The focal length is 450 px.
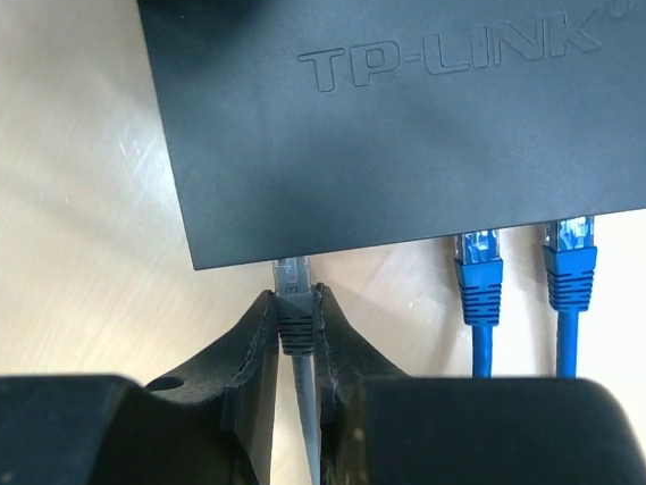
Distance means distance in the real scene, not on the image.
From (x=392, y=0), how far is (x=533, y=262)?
0.326 ft

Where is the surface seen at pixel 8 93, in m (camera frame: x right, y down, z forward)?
(-0.105, -0.050, 0.145)

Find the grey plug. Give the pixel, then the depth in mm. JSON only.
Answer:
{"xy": [292, 277], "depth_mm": 136}

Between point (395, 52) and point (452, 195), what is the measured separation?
3.9 cm

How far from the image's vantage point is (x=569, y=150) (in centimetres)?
11.6

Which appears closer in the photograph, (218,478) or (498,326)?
(218,478)

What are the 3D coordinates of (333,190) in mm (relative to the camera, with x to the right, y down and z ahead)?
(3, -14, 119)

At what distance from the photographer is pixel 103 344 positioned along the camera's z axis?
168 mm

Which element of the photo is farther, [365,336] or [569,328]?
[365,336]

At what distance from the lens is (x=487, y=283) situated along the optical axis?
0.135m

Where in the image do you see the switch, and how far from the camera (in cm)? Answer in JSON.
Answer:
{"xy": [402, 101], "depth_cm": 11.3}

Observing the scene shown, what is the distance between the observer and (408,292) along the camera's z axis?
0.527ft

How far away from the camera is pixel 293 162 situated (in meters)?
0.117

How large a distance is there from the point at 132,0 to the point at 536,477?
0.160 meters

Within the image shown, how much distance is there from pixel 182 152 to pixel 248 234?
28 mm

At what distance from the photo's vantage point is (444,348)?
0.543 ft

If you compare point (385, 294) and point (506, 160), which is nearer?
point (506, 160)

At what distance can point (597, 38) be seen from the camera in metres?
0.110

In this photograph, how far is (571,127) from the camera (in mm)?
115
